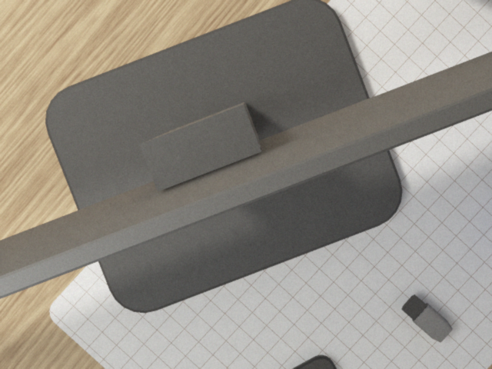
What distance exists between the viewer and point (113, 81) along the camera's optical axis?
35.69 inches

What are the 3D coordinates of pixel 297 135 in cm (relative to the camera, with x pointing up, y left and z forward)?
(2.6, -2.8, 69.8)

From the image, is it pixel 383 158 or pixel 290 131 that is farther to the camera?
pixel 383 158

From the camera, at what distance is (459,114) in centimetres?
47.9

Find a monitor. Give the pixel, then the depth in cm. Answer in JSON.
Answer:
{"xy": [280, 93], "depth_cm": 90.7}

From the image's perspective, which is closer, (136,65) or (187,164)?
(187,164)

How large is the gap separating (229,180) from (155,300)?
0.398m

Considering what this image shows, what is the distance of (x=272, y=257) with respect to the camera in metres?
0.915

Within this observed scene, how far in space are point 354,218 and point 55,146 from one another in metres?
0.216

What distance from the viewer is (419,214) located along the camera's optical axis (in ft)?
3.027

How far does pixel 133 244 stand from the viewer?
1.584 ft

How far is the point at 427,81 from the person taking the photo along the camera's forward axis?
0.757 m

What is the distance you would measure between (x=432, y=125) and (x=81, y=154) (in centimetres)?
46.9

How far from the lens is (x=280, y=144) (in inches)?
26.27

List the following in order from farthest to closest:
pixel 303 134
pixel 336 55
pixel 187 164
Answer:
pixel 336 55 > pixel 303 134 > pixel 187 164

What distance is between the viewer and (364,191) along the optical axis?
91.1 cm

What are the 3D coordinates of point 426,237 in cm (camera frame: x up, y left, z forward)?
(-3.8, -12.8, 92.4)
